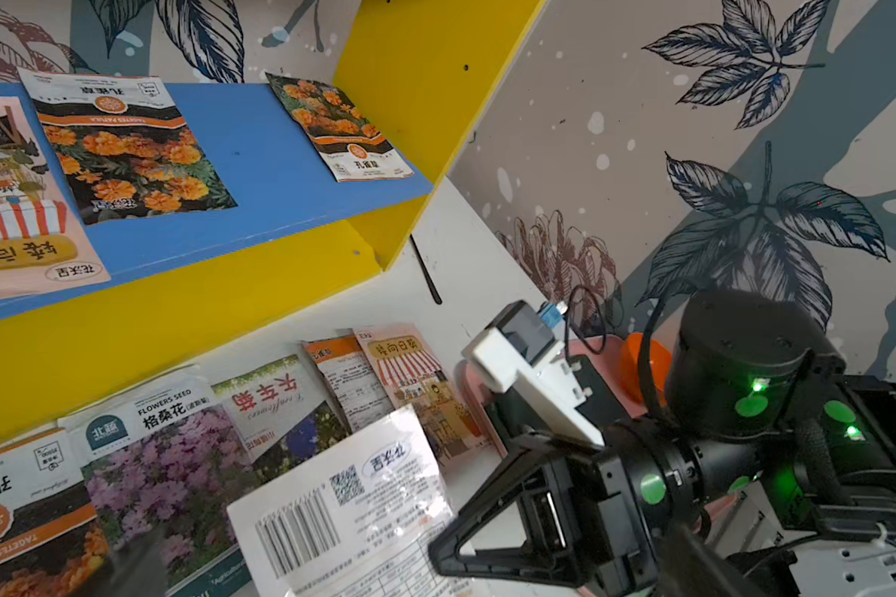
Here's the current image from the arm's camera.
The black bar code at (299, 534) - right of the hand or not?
nope
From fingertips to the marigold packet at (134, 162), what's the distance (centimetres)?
roughly 39.4 centimeters
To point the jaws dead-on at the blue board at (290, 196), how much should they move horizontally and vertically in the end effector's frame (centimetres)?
11.3 centimeters to the left, 7.1 centimeters down
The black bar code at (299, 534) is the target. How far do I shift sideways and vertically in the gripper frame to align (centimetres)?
6.0 centimeters to the left, 15.3 centimeters down
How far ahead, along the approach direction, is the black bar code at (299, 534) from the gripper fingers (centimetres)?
roughly 11.6 centimeters
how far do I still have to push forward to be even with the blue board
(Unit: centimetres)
roughly 37.9 centimeters
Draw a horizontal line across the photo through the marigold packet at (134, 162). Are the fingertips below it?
yep
